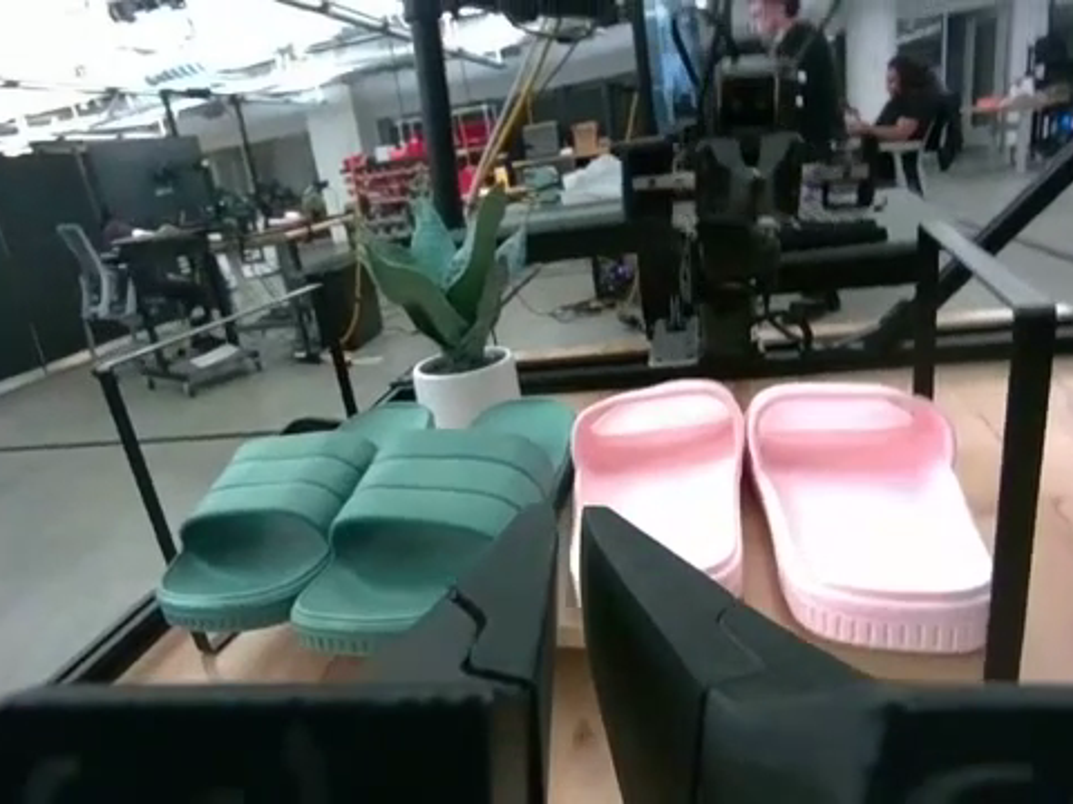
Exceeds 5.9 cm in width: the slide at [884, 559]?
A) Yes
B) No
A
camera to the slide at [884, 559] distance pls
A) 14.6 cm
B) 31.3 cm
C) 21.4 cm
B
